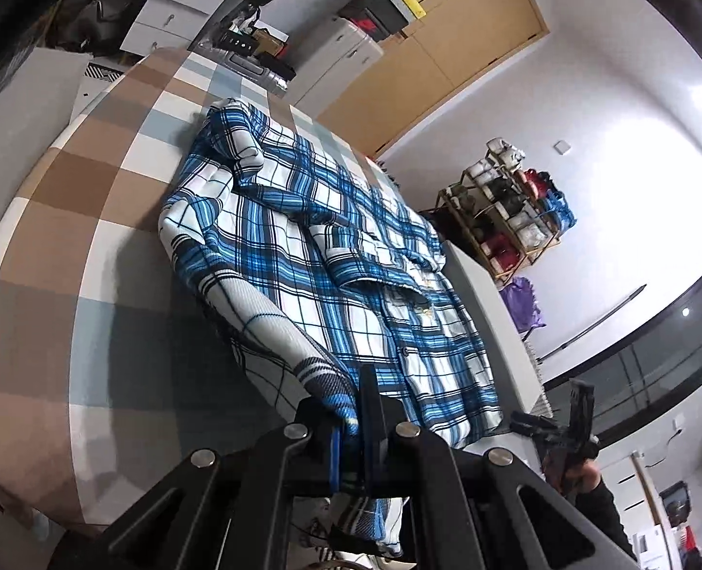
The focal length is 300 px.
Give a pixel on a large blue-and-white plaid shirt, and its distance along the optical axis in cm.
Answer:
[329, 258], 31.4 cm

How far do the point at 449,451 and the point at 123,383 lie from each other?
0.551 ft

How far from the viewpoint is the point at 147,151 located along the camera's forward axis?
0.749ft

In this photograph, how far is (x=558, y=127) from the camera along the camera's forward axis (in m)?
1.396

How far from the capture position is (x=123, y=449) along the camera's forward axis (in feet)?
0.352

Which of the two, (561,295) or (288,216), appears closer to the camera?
(288,216)

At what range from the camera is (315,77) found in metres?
1.163

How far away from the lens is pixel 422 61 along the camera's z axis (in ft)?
5.274

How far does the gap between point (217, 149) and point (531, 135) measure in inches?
78.84

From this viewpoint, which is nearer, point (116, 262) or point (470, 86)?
point (116, 262)

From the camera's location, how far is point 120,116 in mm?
216

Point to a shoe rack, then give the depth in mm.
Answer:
(509,210), 1401 mm

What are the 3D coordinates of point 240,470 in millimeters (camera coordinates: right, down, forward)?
(-29, 49, 65)

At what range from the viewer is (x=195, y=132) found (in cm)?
29.8

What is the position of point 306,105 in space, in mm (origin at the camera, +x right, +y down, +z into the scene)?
(-216, -890, 1288)

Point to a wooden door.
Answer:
(446, 50)

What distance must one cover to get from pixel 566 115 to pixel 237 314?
7.320ft

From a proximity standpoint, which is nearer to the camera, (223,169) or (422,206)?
(223,169)

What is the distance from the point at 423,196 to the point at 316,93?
3.470 ft

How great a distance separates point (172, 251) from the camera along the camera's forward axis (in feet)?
0.467
